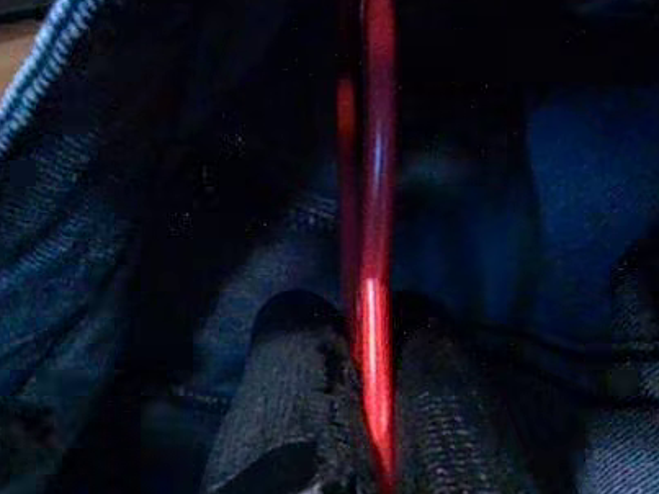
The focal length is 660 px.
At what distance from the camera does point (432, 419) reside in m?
0.065

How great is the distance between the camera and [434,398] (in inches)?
2.64

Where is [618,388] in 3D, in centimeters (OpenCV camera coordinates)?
(4.8, 2.4, 11.2)

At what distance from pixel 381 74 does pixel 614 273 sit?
6.4cm

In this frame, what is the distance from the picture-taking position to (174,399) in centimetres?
14.4

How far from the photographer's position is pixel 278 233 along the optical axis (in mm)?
131

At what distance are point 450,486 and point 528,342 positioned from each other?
70mm

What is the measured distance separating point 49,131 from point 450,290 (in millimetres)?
80

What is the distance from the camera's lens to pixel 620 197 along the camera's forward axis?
0.385 ft

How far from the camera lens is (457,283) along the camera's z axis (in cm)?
12.8

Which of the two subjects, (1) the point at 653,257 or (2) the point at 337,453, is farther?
(1) the point at 653,257

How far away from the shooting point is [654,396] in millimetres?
108

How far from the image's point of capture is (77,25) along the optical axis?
0.220 ft

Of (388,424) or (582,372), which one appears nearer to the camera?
(388,424)

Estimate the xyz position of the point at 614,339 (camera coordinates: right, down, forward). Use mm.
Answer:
(49, 16, 115)

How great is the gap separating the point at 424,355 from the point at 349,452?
0.055ft

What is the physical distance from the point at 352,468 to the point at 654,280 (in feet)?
0.257

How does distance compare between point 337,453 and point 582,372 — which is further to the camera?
point 582,372

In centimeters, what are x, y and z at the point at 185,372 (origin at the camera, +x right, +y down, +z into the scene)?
(-3.1, 2.7, 14.1)

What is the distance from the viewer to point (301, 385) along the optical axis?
67 mm
